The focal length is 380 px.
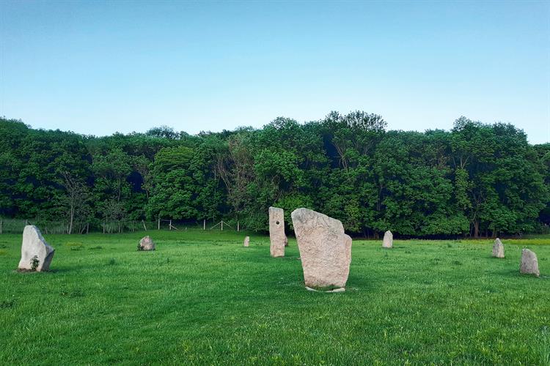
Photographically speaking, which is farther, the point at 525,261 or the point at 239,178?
the point at 239,178

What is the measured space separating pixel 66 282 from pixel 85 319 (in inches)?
225

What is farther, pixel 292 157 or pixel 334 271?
pixel 292 157

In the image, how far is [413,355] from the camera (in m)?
6.88

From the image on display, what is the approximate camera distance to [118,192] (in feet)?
215

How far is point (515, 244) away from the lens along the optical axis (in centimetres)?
3997

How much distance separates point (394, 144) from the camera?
5497cm

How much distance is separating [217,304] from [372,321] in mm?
4472

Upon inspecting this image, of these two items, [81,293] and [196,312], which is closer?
[196,312]

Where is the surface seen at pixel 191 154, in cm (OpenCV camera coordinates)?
(-1452, -488, 6612)

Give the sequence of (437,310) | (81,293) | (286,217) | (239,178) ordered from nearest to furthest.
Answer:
(437,310)
(81,293)
(286,217)
(239,178)

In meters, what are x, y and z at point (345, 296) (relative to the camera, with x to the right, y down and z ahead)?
(2.24, 3.62, 12.13)

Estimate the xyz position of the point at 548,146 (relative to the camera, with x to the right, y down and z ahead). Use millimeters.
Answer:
(49817, -6602, 69562)

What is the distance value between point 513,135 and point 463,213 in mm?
15117

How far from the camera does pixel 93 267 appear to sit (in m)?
18.4

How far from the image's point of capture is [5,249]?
89.1ft

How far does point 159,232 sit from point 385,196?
33048mm

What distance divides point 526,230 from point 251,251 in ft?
163

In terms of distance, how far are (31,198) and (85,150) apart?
12.0 metres

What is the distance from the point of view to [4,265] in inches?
739

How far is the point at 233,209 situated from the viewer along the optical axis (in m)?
65.4

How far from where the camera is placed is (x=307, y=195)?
54.0m

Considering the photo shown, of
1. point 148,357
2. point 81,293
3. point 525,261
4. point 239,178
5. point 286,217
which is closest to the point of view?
point 148,357
